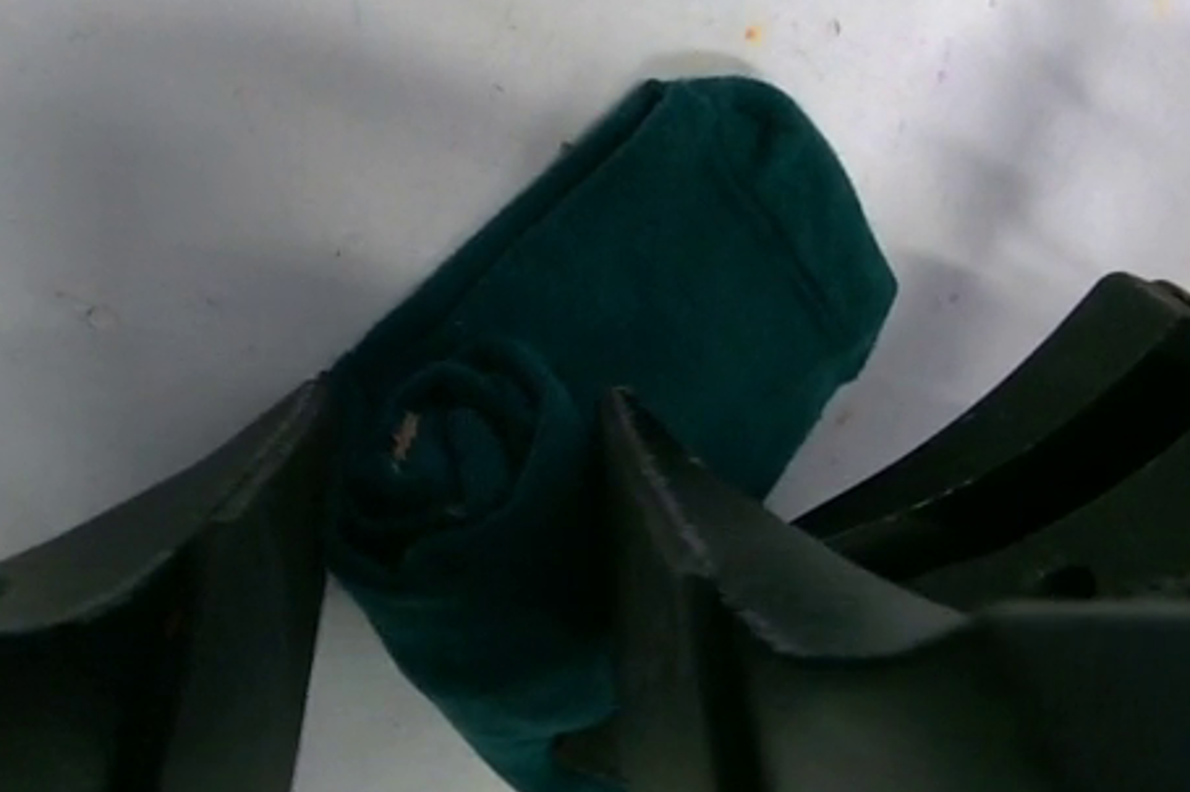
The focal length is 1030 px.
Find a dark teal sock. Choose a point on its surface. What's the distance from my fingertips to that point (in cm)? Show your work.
Where the fingertips would meet: pixel (465, 405), depth ≈ 14.9 cm
Dark teal sock: pixel (694, 262), depth ≈ 18.0 cm
Ahead = object depth - fingertip depth = 18.0 - 14.9 = 3.1 cm
Right of the fingertips ≈ 3.9 cm
Down from the fingertips ≈ -2.1 cm
Distance = sqrt(ahead^2 + right^2 + down^2) = sqrt(3.1^2 + 3.9^2 + (-2.1)^2) = 5.4 cm
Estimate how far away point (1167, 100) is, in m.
0.27
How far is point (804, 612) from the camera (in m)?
0.07
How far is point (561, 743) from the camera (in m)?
0.16
